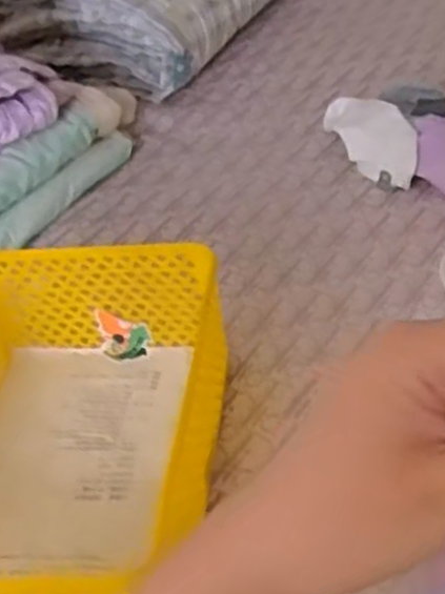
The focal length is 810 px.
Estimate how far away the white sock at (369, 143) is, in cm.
83.4
